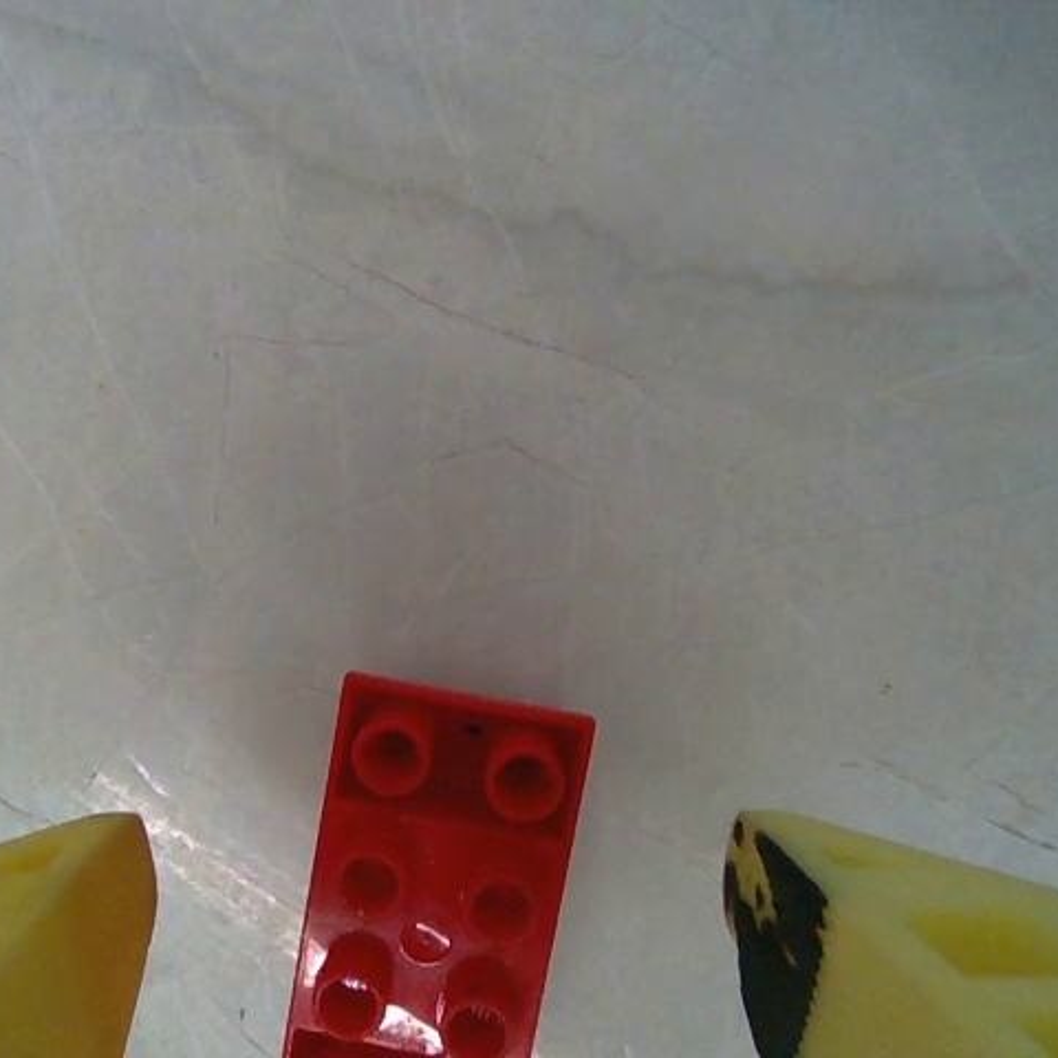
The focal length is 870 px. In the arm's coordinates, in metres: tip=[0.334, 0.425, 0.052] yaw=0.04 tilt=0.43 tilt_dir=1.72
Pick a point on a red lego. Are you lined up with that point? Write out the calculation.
Red lego: pixel (450, 805)
Going straight down, the gripper lands at: (442, 812)
Offset right in the image ≈ 0.001 m
Offset up in the image ≈ 0.001 m
Image right, in the arm's axes = (cos(yaw), sin(yaw)) = (cos(0.04), sin(0.04)) = (0.999, 0.040)
Image up, in the arm's axes = (-sin(yaw), cos(yaw)) = (-0.040, 0.999)
Move = offset right · image right + offset up · image up = 0.001 · (0.999, 0.040) + 0.001 · (-0.040, 0.999) = (0.001, 0.001) m
Target = tip + move = (0.334, 0.425) + (0.001, 0.001) = (0.335, 0.426) m
Length of the move = √(0.001² + 0.001²) = 0.001 m
Lined up (within 0.02 m)? 0.001 < 0.02, so yes
